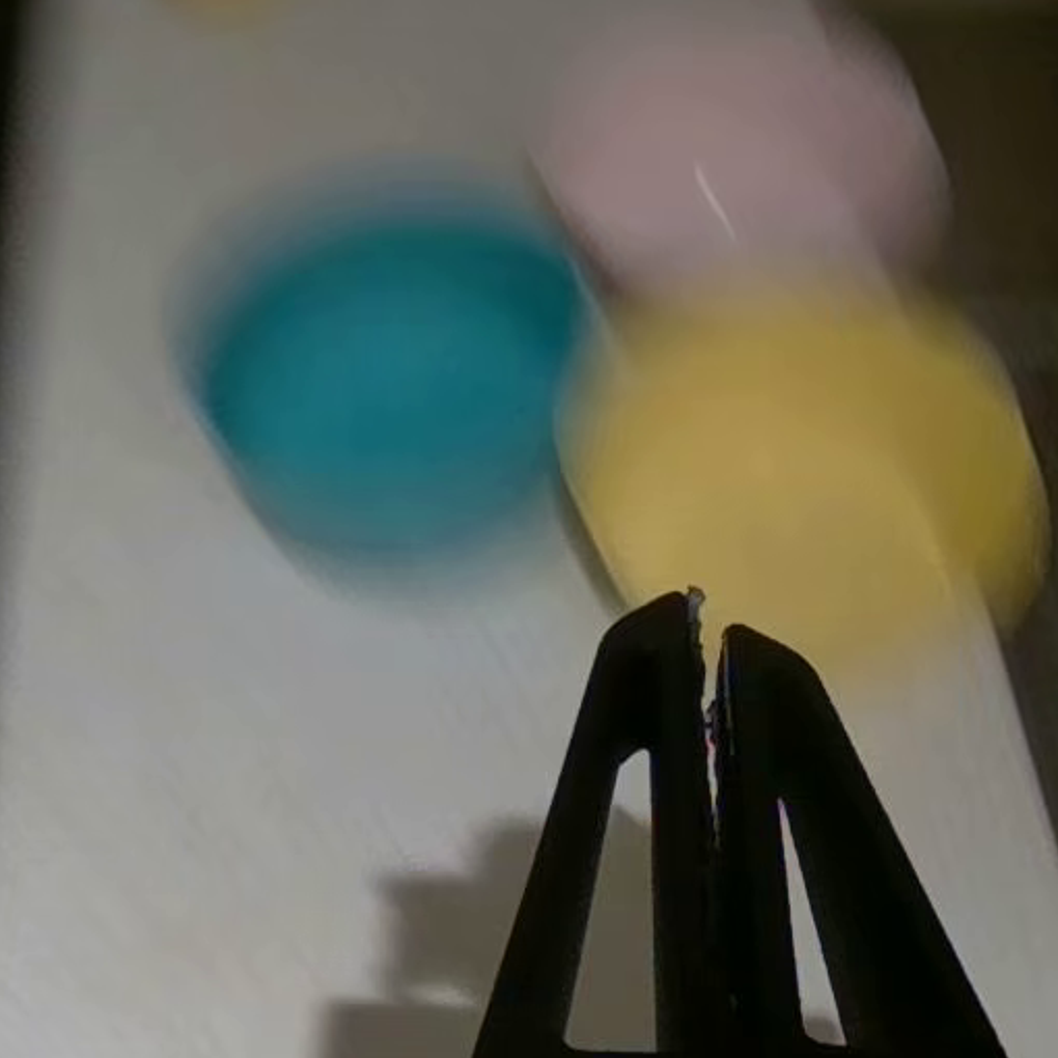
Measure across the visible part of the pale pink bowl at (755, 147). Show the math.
Actual size: about 13.0 cm
Edge pixels: (538, 167), (928, 132)
Apparent size = sqrt((928 - 538)^2 + (167 - 132)^2) = 392 px
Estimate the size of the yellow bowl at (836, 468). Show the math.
Actual size: about 12.5 cm
Edge pixels: (587, 529), (1022, 424)
Apparent size = sqrt((1022 - 587)^2 + (529 - 424)^2) = 447 px
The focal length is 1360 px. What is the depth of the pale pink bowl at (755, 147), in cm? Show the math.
Depth = focal length * actual size / apparent size = 1360 * 13.0 / 392 = 45.1 cm
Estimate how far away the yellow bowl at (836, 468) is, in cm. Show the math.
Depth = focal length * actual size / apparent size = 1360 * 12.5 / 447 = 38.0 cm
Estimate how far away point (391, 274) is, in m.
0.43
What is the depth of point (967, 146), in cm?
49.8
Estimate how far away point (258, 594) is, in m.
0.40
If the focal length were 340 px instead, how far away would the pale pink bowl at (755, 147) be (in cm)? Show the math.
Depth = focal length * actual size / apparent size = 340 * 13.0 / 392 = 11.3 cm
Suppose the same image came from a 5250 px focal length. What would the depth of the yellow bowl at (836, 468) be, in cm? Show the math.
Depth = focal length * actual size / apparent size = 5250 * 12.5 / 447 = 146.8 cm
